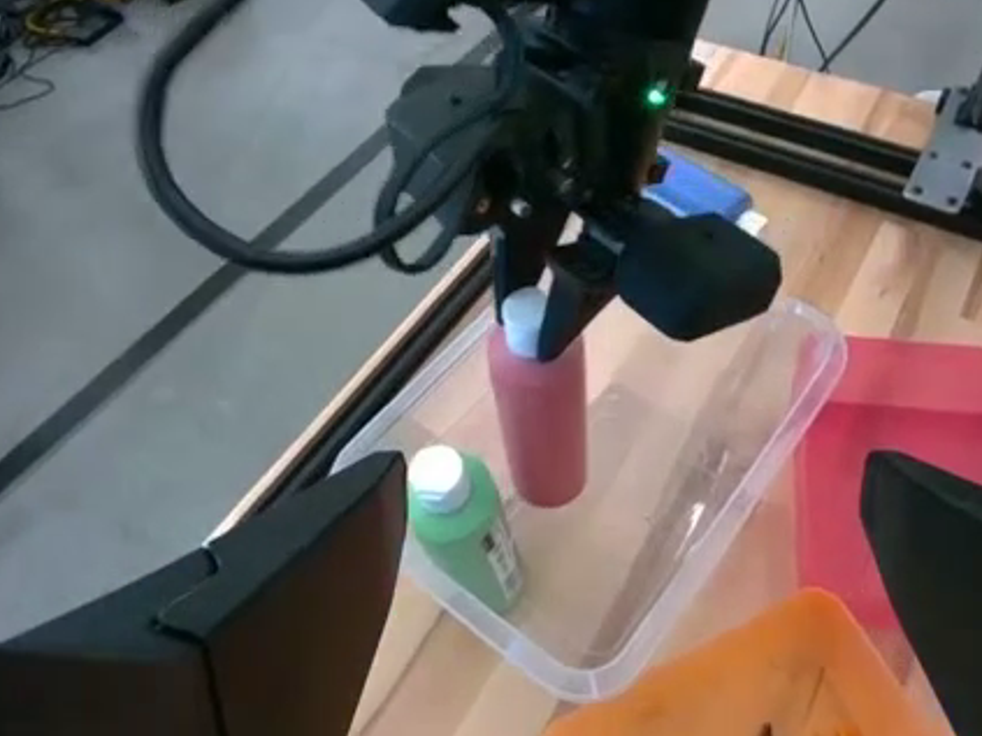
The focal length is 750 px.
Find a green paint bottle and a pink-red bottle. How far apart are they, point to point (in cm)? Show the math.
Green paint bottle: at (458, 523), depth: about 37.0 cm
Pink-red bottle: at (535, 386), depth: about 37.2 cm
Gap across the image: about 7.7 cm
Depth gap = 37.2 - 37.0 = 0.2 cm
Straight-line distance = sqrt(gap across the image^2 + depth gap^2) = sqrt(7.7^2 + 0.2^2) = 7.7 cm
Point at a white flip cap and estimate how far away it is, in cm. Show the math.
Position in the image: (437, 467)
Opposite edges: (428, 446), (447, 511)
Apparent span = sqrt((447 - 428)^2 + (511 - 446)^2) = 68 px
Physical span: about 3.3 cm
Depth = focal length * physical span / apparent span = 750 * 3.3 / 68 = 36.4 cm
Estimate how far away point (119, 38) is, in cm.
263.5
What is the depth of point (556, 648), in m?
0.470
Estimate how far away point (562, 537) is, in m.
0.514
